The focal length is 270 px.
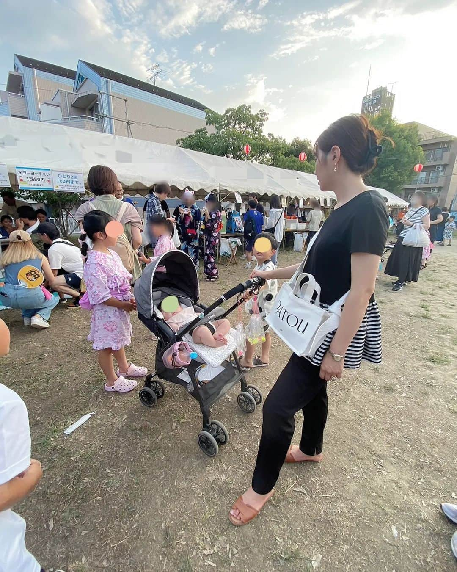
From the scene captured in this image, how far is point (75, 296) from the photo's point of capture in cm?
472

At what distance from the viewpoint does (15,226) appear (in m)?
6.58

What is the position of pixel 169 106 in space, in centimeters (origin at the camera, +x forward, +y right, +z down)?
(2356, -524, -1589)

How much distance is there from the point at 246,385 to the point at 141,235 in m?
2.36

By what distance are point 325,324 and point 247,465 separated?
1350mm

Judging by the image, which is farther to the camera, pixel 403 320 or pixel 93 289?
pixel 403 320

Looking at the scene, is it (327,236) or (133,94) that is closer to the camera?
(327,236)

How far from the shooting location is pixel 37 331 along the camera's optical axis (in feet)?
12.8

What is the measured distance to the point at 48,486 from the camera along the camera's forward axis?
1.76 m

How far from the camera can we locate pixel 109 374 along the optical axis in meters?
2.51

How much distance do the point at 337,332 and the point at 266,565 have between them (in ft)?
4.20

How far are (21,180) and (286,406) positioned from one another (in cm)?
543

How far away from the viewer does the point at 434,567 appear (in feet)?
4.49

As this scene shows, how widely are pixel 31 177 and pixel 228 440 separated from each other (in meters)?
5.23

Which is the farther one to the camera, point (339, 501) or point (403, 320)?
point (403, 320)

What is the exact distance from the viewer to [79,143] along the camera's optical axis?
6.13 meters

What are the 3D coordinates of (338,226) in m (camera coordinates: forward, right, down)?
(1.18, 0.49, -0.27)

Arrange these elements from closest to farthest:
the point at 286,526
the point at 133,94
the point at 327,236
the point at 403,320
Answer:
the point at 327,236, the point at 286,526, the point at 403,320, the point at 133,94

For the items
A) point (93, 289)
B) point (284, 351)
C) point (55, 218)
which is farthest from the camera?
point (55, 218)

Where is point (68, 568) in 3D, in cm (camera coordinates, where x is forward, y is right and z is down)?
(135, -82, 144)

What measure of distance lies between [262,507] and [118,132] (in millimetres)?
23937

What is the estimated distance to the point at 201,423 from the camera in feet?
7.38

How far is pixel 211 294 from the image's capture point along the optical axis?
557 centimetres
